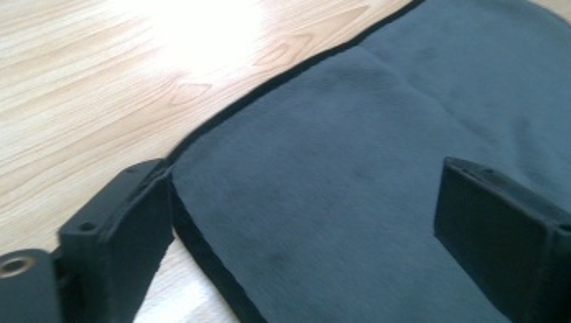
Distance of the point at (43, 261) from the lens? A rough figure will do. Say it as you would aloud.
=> Sixty millimetres
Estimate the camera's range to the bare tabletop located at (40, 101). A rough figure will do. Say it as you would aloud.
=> Two hundred eleven millimetres
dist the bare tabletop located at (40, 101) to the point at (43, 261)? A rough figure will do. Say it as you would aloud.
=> One hundred ninety-four millimetres
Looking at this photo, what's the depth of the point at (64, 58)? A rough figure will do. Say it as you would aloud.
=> Two hundred thirty-three millimetres
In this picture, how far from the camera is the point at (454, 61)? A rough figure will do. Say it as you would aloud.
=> Two hundred ninety-two millimetres
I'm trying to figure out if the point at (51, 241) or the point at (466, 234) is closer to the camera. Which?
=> The point at (466, 234)
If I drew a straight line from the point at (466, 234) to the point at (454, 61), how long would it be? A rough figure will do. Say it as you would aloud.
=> Two hundred forty-two millimetres
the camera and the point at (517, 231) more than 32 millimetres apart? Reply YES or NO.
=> YES
